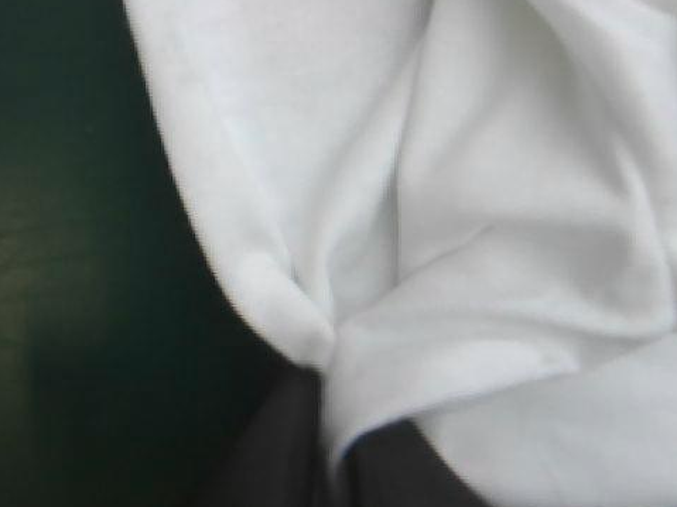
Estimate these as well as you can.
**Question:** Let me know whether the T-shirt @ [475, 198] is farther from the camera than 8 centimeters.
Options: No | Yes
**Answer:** Yes

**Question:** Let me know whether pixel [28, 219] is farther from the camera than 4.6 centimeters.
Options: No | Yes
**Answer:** Yes

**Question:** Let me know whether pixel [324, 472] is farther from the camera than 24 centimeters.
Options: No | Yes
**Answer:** No

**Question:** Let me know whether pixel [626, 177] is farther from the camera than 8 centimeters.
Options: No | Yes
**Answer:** Yes

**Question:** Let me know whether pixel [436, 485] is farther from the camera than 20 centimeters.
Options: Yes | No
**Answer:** No

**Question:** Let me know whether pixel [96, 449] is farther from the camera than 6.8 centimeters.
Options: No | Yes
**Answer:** Yes

